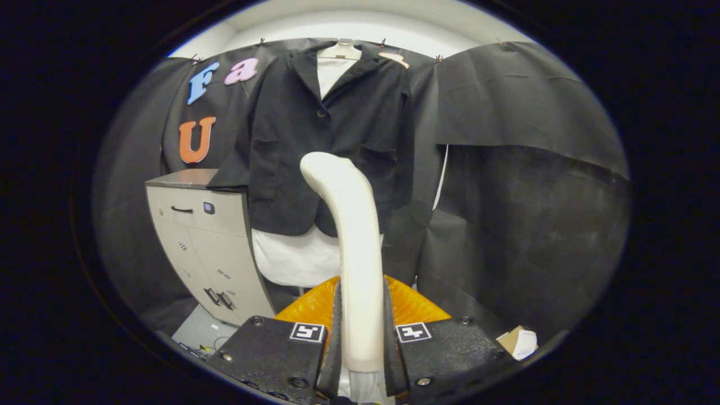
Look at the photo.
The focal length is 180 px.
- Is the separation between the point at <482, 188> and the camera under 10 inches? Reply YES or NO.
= NO.
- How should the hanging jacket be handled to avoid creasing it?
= Lift it by its hanger and keep it hanging upright rather than bunching up the fabric.
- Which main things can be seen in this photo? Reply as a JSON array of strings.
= ["black jacket", "white shirt", "hanger", "colored letters", "pale cabinet", "black backdrop", "curved white object", "gripper"]
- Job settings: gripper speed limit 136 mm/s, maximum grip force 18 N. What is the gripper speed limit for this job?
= The gripper speed limit is 136 mm/s.
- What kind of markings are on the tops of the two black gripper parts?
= Each has a square black-and-white marker that looks like a fiducial tag.
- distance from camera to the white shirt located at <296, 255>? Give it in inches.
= 16.6
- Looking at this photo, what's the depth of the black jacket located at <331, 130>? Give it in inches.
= 14.8
